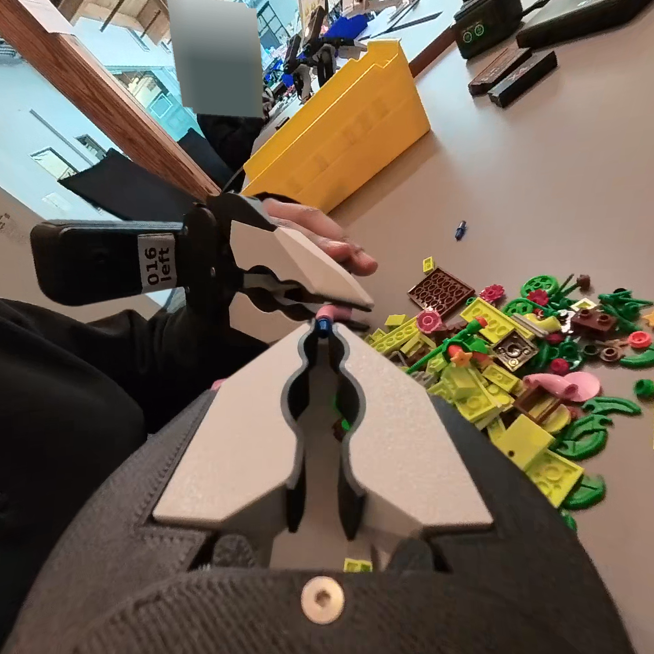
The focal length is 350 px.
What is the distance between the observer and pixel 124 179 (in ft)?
4.39

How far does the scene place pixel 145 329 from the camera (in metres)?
0.43

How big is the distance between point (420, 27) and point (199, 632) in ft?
3.60

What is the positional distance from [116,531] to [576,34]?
0.54m

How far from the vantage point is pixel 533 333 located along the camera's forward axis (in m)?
0.18

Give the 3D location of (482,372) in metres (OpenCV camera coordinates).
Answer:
(0.081, 0.025, 0.184)

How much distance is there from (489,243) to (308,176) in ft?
0.98

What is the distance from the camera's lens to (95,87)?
1595mm

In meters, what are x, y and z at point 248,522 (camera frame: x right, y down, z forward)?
(-0.015, 0.036, 0.063)

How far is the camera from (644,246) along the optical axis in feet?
0.63

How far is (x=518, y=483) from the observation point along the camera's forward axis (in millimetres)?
69

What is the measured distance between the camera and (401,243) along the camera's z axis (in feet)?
1.15

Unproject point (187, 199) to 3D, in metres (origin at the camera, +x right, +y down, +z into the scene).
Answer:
(-0.581, -0.520, 1.518)

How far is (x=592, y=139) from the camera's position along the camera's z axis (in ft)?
0.89

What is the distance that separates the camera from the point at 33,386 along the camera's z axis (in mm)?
288

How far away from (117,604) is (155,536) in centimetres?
1.1

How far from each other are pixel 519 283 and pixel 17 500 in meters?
0.37

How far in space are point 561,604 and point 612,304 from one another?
169mm
